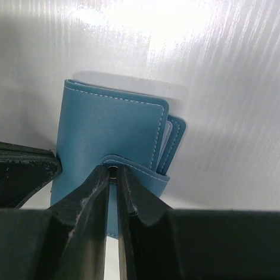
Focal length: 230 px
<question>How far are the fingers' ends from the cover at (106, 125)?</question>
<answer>1.2 inches</answer>
